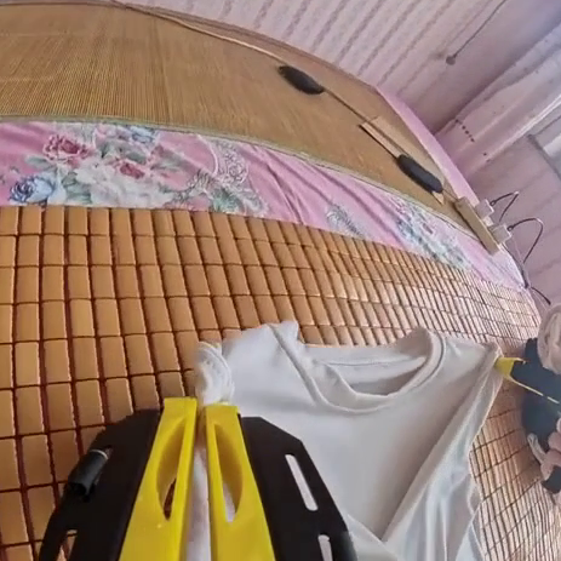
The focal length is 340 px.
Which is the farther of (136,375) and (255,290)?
(255,290)

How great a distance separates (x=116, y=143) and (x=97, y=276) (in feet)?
0.79

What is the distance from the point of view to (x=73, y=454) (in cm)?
19.9

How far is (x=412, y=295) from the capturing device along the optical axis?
606 millimetres

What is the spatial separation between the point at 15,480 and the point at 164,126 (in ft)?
1.73

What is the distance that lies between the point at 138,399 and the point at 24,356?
0.11m

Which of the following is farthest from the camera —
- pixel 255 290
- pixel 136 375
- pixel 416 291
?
pixel 416 291

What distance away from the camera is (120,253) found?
0.34 meters

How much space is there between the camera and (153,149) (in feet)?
1.55

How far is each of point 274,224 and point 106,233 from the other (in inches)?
9.23

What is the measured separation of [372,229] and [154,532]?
0.65 meters

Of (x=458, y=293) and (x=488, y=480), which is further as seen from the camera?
(x=458, y=293)

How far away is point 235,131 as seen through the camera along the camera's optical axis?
613mm

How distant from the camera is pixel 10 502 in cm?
15.7

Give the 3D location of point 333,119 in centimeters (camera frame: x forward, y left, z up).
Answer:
(92.1, -15.5, 44.3)

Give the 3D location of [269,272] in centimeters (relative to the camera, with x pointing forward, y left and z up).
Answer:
(43.7, 1.3, 1.1)

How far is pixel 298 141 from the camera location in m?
0.72

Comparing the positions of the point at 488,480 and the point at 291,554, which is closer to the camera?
the point at 291,554

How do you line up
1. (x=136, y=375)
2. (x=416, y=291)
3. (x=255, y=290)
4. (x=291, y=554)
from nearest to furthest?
(x=291, y=554) → (x=136, y=375) → (x=255, y=290) → (x=416, y=291)

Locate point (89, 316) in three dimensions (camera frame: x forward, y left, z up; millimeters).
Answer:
(280, 173, -25)

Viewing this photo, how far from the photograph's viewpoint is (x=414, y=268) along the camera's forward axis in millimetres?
669

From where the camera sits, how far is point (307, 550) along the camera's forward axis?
5.8cm

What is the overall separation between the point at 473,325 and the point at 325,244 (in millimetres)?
409
